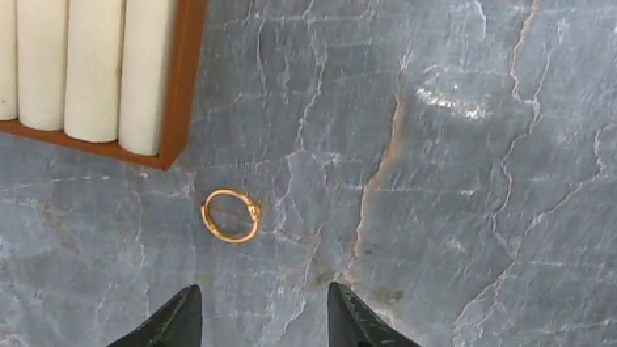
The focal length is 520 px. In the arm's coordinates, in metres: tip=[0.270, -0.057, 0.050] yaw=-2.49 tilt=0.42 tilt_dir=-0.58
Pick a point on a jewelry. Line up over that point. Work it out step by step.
Jewelry: at (254, 208)
Going straight down, the gripper lands at: (281, 231)
Error right in the picture ≈ -0.009 m
Error up in the picture ≈ 0.011 m
Picture right, in the arm's axes = (cos(yaw), sin(yaw)) = (cos(-2.49), sin(-2.49)) = (-0.795, -0.606)
Picture up, in the arm's axes = (-sin(yaw), cos(yaw)) = (0.606, -0.795)
Move = error right * picture right + error up * picture up = -0.009 * (-0.795, -0.606) + 0.011 * (0.606, -0.795) = (0.014, -0.003) m
Target = tip + move = (0.270, -0.057) + (0.014, -0.003) = (0.284, -0.060) m
Distance to move = sqrt(0.014^2 + (-0.003)^2) = 0.014 m
Lined up to begin with (within 0.02 m)? 0.014 < 0.02, so yes
